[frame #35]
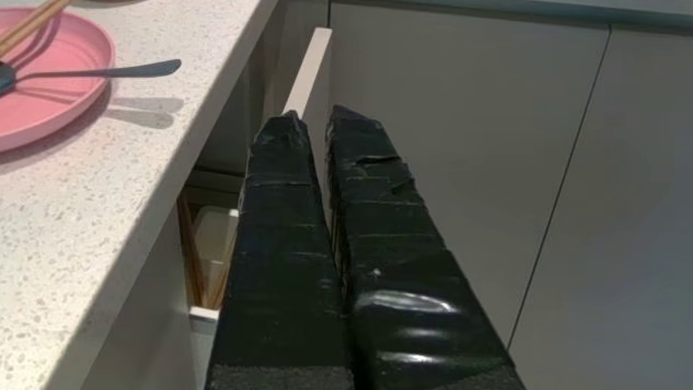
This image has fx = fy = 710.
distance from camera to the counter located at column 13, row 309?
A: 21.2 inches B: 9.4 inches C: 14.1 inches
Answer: C
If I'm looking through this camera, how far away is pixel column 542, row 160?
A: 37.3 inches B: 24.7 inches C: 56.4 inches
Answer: A
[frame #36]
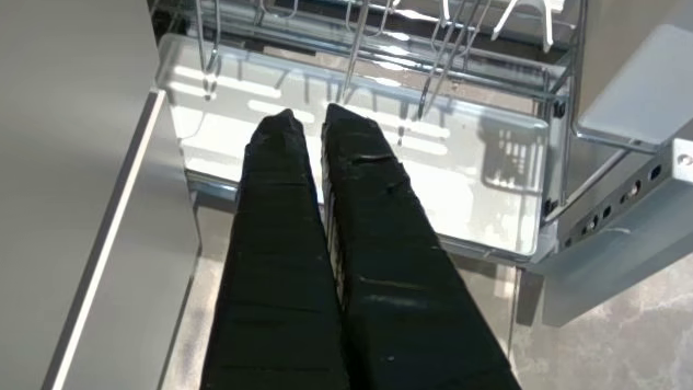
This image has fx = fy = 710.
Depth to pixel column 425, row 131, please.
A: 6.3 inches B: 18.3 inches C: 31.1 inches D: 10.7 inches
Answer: C
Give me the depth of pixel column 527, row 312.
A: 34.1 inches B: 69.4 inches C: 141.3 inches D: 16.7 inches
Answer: A
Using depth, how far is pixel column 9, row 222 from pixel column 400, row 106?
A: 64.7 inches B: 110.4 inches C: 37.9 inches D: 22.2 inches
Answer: D
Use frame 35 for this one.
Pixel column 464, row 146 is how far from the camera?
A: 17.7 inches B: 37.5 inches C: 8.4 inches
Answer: B
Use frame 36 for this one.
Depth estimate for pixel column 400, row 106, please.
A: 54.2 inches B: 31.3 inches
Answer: B
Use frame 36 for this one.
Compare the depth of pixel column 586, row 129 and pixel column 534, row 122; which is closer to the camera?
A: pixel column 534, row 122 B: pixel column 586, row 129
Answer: B
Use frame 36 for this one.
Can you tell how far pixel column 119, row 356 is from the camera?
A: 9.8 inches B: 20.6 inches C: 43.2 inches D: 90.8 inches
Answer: B
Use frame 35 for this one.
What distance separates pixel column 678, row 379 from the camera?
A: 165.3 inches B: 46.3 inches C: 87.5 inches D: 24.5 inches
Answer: B
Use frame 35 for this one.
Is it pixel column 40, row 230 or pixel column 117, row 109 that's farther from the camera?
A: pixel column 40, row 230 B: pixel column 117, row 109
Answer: B
